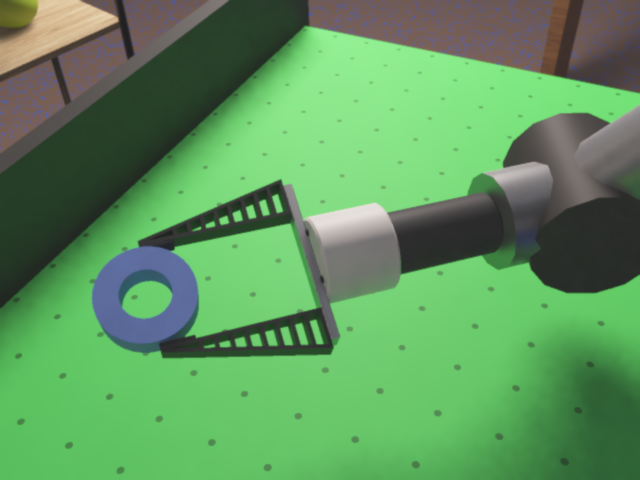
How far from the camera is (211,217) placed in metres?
0.471

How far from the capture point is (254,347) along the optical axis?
428mm

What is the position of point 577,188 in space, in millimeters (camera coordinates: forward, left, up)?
(458, -166, 33)

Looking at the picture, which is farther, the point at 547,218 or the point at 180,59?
the point at 180,59

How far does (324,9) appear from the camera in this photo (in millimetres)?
2854

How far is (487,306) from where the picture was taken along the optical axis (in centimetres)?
58.6

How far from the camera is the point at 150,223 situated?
2.211 feet

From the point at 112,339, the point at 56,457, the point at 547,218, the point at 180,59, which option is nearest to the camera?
the point at 112,339

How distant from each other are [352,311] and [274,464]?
0.490 feet

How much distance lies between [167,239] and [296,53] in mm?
520

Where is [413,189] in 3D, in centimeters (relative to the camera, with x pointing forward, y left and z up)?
(70.1, -9.2, 5.0)

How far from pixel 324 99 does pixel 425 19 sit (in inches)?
82.60

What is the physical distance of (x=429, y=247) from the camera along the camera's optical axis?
46.2 cm

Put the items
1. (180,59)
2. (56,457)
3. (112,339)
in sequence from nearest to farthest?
(112,339) < (56,457) < (180,59)

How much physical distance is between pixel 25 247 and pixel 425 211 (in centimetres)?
34.8

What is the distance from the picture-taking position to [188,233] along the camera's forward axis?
1.497 ft

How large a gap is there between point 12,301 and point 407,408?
0.343 meters

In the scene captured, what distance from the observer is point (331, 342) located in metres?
0.435

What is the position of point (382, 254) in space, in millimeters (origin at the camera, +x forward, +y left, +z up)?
(445, -39, -9)

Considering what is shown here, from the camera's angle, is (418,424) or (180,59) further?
(180,59)

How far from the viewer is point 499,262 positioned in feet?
1.618

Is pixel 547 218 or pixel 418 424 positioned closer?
pixel 547 218

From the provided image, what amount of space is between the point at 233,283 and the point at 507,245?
9.62 inches
